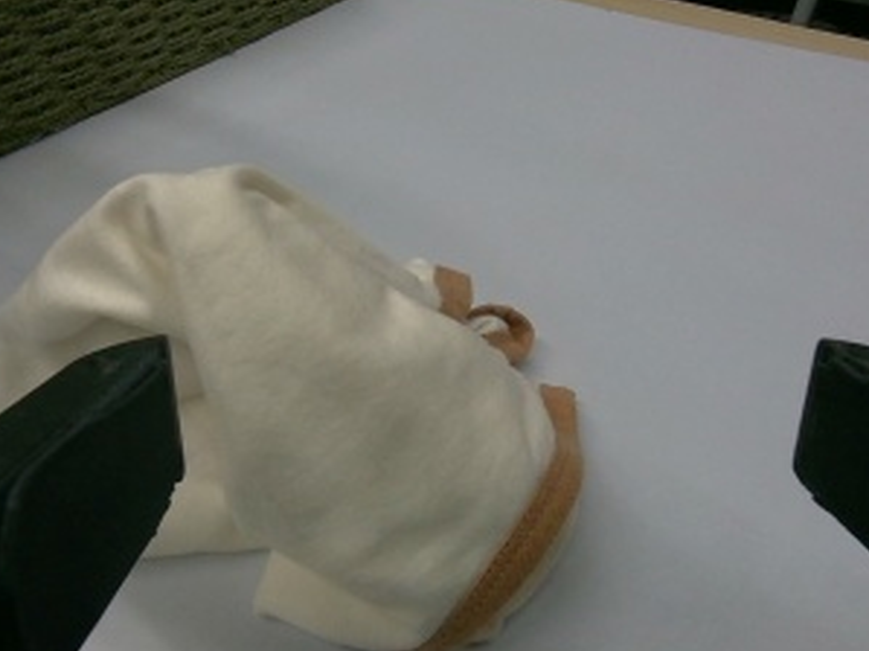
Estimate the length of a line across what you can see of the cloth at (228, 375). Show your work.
Actual size ≈ 13.3 cm
Edge pixels: (34, 277), (560, 543)
Size in the image = √((560 − 34)² + (543 − 277)²) = 589 px
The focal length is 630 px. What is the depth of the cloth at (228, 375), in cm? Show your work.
Depth = focal length × actual size ÷ size in the image = 630 × 13.3 ÷ 589 = 14.2 cm
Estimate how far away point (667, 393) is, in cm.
21.5
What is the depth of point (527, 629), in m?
0.166
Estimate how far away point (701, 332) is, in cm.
23.3
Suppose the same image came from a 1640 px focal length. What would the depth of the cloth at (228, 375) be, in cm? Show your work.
Depth = focal length × actual size ÷ size in the image = 1640 × 13.3 ÷ 589 = 37.0 cm
